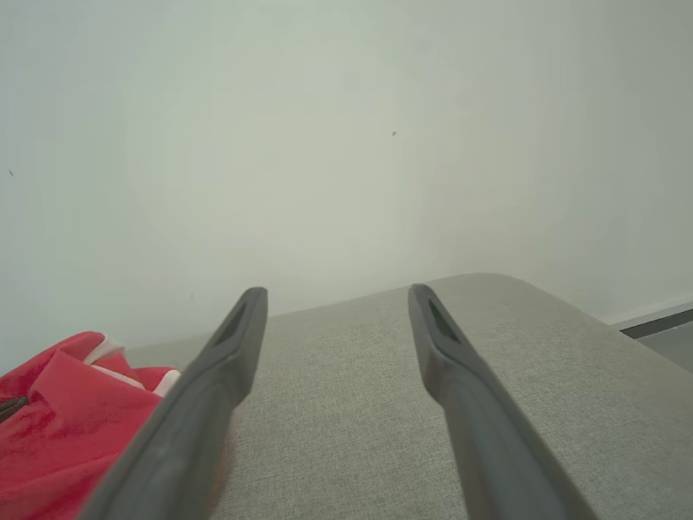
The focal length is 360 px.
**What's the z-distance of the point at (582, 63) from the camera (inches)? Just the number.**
23.5

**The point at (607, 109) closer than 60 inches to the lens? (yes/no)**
Yes.

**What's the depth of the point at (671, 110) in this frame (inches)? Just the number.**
25.3

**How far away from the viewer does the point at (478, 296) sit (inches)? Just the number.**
18.2

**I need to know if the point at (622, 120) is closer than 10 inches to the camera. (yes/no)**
No.

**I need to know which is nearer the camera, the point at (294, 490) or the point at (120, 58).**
point at (294, 490)

